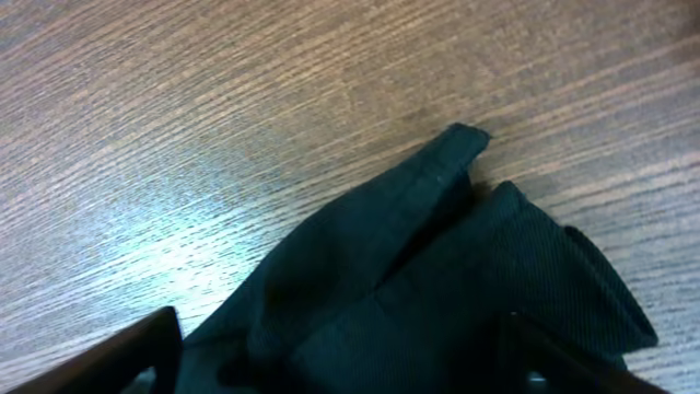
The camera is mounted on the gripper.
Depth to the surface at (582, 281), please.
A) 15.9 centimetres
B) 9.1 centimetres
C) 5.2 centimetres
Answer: B
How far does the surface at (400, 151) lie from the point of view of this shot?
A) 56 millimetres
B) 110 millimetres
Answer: B
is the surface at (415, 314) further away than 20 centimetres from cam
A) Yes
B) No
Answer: B
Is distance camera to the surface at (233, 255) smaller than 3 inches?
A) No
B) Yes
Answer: A
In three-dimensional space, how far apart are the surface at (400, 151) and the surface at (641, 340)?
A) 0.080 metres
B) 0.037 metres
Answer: A
